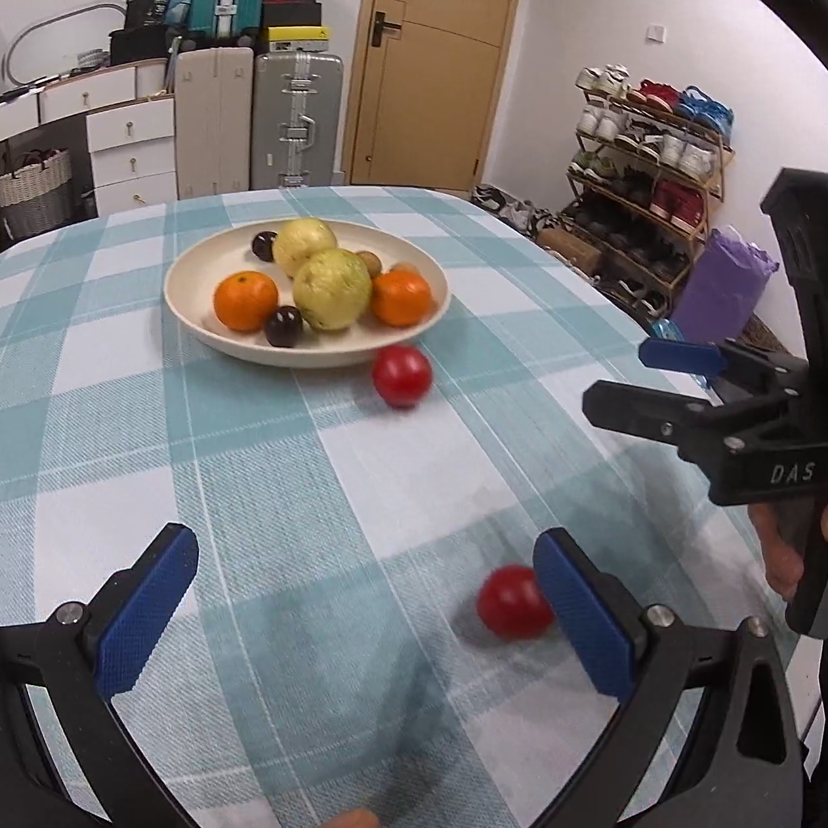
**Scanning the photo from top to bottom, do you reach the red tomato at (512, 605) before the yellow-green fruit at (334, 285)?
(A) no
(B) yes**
A

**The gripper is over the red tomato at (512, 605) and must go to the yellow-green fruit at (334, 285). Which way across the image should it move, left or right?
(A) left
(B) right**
A

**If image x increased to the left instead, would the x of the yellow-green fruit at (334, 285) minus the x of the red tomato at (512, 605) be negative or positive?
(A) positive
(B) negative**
A

